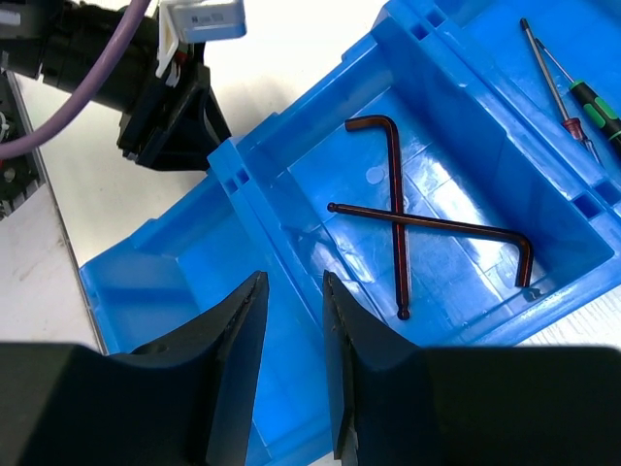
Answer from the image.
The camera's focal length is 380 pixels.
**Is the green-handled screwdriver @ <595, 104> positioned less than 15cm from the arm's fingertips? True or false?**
False

